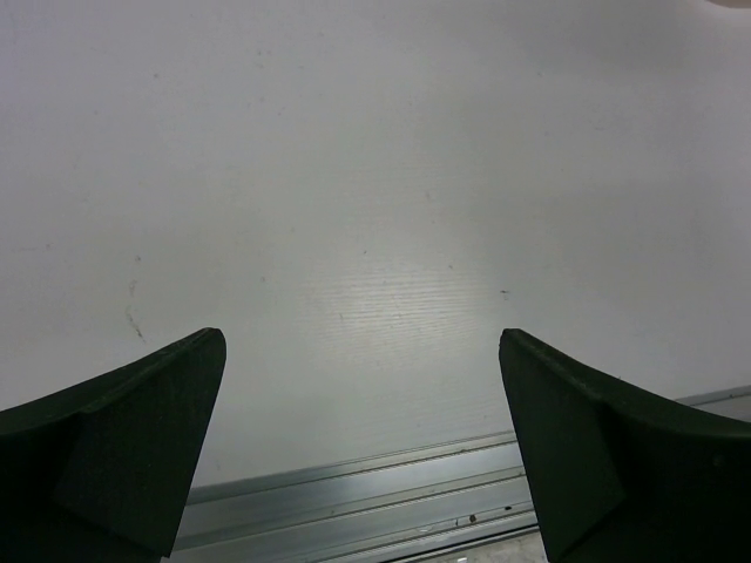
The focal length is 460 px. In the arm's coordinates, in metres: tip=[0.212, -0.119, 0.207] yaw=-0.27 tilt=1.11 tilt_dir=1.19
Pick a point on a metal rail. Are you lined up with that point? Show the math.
Metal rail: pixel (387, 510)
Where the gripper would land if lowered straight down: (311, 367)
Error right in the picture ≈ 0.062 m
Error up in the picture ≈ -0.108 m
Picture right, in the arm's axes = (cos(yaw), sin(yaw)) = (cos(-0.27), sin(-0.27)) = (0.964, -0.267)
Picture up, in the arm's axes = (-sin(yaw), cos(yaw)) = (0.267, 0.964)
Move = error right * picture right + error up * picture up = 0.062 * (0.964, -0.267) + (-0.108) * (0.267, 0.964) = (0.031, -0.121) m
Target = tip + move = (0.212, -0.119) + (0.031, -0.121) = (0.243, -0.240) m
Length of the move = sqrt(0.031^2 + (-0.121)^2) = 0.125 m
Lined up (within 0.02 m)? 0.125 >= 0.02, so no
